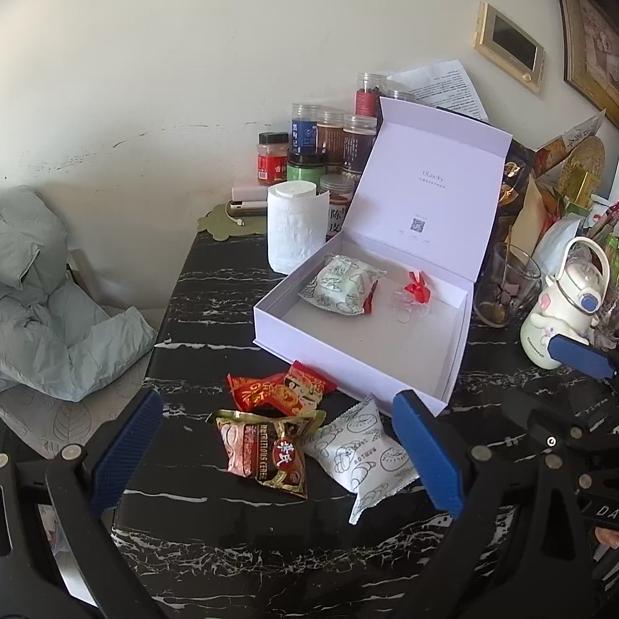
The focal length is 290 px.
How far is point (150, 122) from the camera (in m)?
0.502
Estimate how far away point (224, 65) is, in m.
0.433
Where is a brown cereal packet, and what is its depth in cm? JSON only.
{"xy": [271, 448], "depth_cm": 21.8}
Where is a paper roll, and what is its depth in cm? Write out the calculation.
Position in the image: (294, 224)
Edge pixels: (267, 227), (327, 227)
Span in the image = 327 − 267 = 60 px
Actual span ≈ 8.7 cm
Distance from the camera = focal length × actual span ÷ span in the image = 290 × 8.7 ÷ 60 = 42.0 cm
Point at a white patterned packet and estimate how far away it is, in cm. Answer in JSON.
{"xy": [366, 455], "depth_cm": 20.3}
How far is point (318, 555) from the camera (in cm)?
17.8
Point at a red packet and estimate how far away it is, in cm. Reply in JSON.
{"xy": [275, 391], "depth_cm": 26.6}
